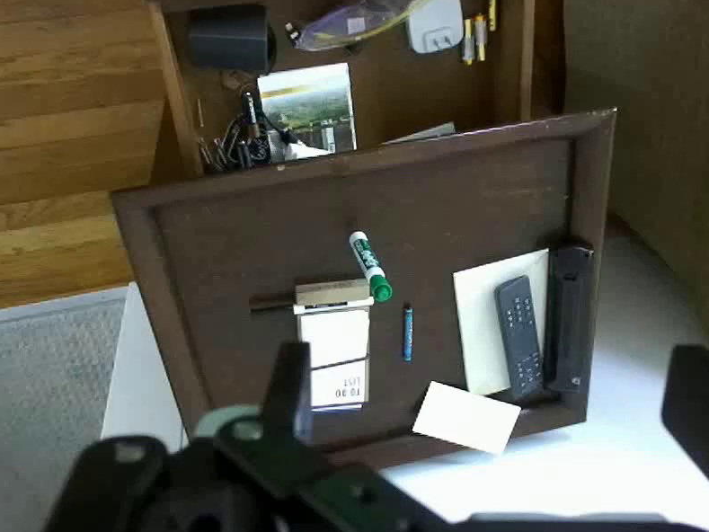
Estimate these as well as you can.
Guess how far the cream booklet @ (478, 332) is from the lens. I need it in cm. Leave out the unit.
79

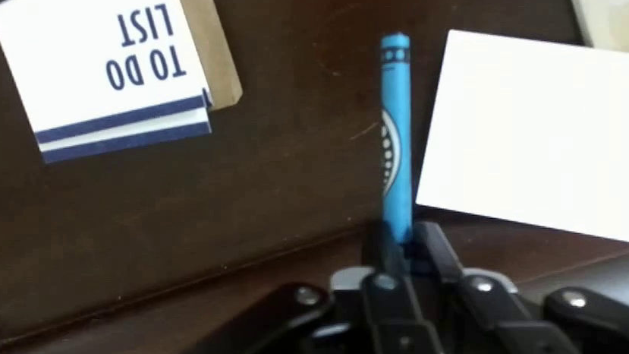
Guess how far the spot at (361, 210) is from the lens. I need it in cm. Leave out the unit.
25

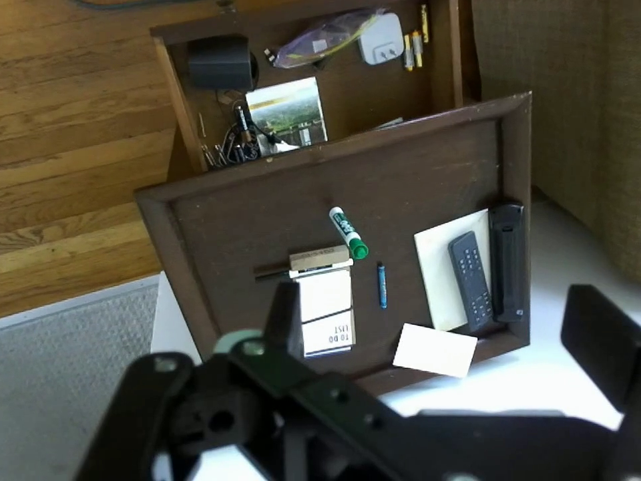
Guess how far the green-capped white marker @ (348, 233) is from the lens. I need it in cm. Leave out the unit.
59

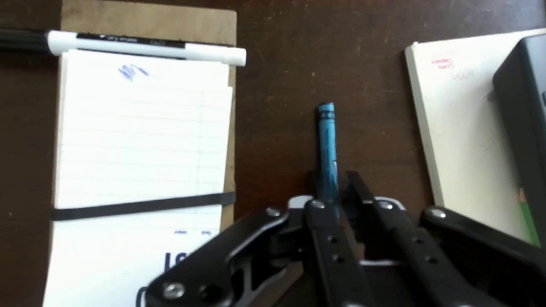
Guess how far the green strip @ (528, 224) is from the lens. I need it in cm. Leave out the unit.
18

